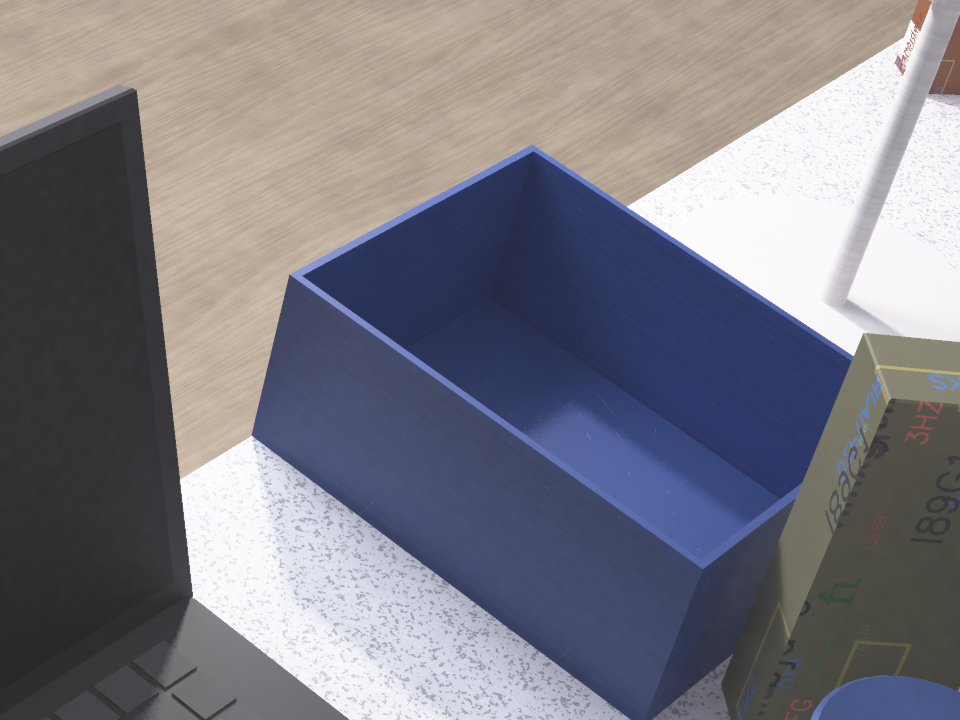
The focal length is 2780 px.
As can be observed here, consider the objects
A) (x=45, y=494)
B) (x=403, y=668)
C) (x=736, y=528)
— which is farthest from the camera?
(x=736, y=528)

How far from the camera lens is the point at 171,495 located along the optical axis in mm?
973

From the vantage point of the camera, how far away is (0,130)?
7.937 feet

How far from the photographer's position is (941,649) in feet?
3.245

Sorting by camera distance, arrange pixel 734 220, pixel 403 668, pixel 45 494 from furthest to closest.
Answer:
1. pixel 734 220
2. pixel 403 668
3. pixel 45 494

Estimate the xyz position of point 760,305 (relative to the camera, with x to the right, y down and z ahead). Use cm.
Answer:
(11.1, -2.1, 109.4)

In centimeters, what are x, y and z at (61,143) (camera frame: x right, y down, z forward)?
(-13.4, -6.9, 88.8)

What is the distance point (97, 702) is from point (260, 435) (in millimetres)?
171

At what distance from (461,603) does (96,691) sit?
156 mm

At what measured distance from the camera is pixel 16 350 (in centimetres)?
89.4

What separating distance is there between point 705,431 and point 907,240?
0.627 feet

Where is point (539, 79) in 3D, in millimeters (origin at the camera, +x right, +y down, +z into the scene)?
(58, -271, 2683)

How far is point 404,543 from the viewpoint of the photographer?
3.459ft

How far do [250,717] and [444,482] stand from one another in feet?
0.412

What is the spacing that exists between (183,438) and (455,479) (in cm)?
116.2

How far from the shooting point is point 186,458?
2.146m

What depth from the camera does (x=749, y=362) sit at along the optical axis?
1109 millimetres

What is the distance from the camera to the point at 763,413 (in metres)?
1.115

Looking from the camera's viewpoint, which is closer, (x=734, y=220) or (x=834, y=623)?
(x=834, y=623)

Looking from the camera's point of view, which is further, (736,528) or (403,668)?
(736,528)

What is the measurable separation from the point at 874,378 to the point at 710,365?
0.676ft

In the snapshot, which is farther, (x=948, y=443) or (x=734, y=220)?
(x=734, y=220)

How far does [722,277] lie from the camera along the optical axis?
1101 mm
